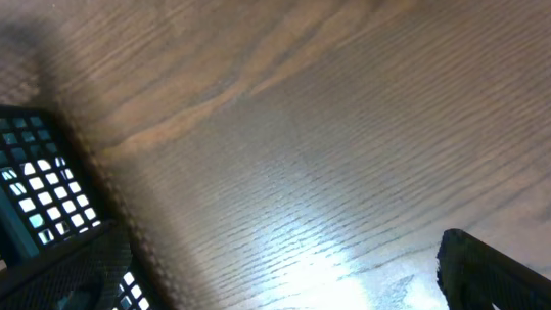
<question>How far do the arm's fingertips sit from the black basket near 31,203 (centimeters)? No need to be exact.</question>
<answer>around 21 cm</answer>
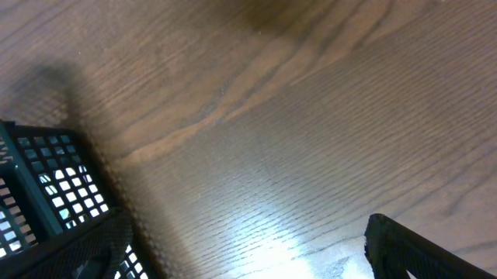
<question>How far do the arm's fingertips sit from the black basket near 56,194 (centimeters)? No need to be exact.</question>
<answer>around 21 cm</answer>
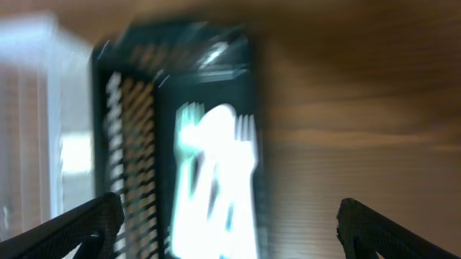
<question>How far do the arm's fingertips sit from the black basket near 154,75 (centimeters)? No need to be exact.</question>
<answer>around 18 cm</answer>
